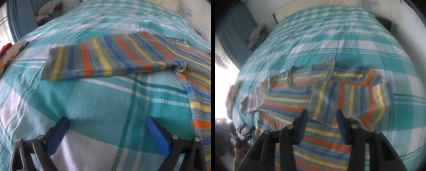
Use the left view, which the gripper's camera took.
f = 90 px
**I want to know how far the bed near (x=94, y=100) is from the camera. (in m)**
The camera is 0.106m from the bed near (x=94, y=100).

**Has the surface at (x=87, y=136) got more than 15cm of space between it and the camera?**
No

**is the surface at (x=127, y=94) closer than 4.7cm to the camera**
No

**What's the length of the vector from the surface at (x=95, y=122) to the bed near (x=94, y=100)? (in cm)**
Looks like 2.7cm.

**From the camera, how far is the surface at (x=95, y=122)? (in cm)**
Somewhere near 9.0cm.

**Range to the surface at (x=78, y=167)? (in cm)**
Looks like 5.9cm.

